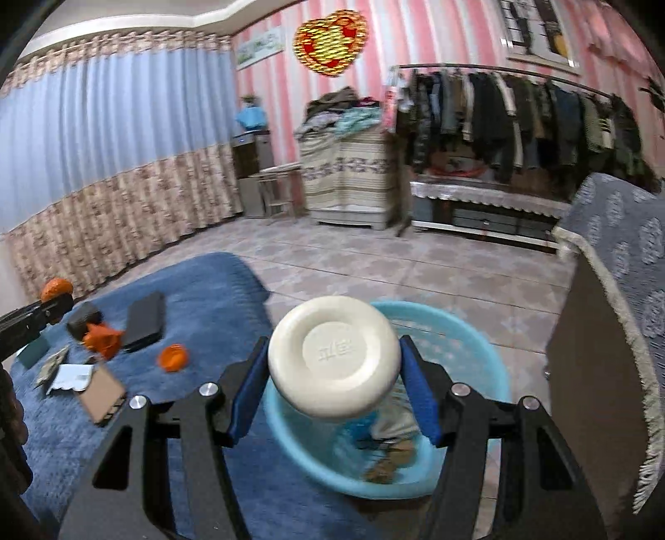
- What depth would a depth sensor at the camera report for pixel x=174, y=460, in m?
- 0.15 meters
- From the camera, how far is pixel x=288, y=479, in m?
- 0.15 meters
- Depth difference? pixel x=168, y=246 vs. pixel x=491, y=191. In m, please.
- 0.87 meters
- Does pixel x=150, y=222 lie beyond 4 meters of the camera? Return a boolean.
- False
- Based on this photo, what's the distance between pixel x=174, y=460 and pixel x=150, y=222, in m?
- 2.68 meters
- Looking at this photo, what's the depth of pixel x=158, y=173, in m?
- 2.02 meters
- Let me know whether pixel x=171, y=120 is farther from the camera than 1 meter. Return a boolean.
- True
